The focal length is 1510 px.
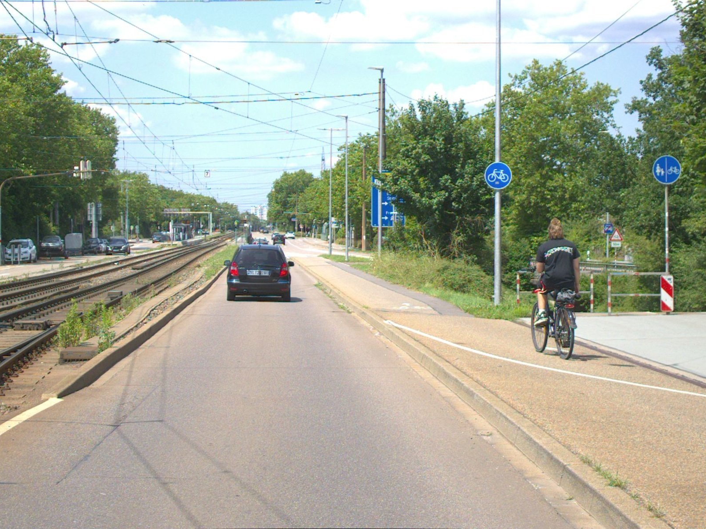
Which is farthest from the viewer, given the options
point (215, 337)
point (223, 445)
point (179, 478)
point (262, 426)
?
point (215, 337)

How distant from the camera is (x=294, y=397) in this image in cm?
1519

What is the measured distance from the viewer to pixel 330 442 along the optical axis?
11.5 meters

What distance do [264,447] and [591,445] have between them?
2.39 m

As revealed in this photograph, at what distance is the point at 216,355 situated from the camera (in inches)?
813

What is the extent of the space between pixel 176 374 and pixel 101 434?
576 cm

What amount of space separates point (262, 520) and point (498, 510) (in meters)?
1.38

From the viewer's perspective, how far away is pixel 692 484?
9018mm

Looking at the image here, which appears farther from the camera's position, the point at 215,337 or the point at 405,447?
the point at 215,337

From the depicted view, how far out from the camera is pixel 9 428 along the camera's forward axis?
38.2ft

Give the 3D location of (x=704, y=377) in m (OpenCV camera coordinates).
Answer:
(4.07, 1.30, 17.63)

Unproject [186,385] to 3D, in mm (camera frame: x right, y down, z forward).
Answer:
(-1806, 1315, 16408)

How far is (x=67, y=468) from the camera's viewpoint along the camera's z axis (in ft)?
32.7

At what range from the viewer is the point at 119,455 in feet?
35.1

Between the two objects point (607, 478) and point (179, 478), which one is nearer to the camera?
point (607, 478)

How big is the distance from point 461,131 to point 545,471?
135 ft

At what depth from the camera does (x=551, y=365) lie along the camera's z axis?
1825cm

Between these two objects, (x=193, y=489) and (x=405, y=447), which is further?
(x=405, y=447)

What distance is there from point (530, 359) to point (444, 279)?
2453 cm

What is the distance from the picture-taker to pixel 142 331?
2357 centimetres

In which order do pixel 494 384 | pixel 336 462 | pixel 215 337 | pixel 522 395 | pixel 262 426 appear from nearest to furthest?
1. pixel 336 462
2. pixel 262 426
3. pixel 522 395
4. pixel 494 384
5. pixel 215 337

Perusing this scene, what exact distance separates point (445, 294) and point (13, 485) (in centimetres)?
3056

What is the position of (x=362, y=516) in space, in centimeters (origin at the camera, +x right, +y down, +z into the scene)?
(5, 138, 835)
